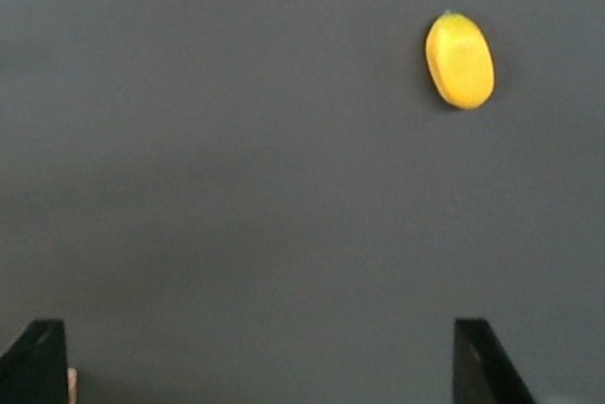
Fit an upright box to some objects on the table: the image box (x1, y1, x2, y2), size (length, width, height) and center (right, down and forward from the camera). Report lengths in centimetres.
yellow mango: [426, 12, 494, 109], [7.9, 5.3, 3.9], [13.4, -12.2, 55.9] cm

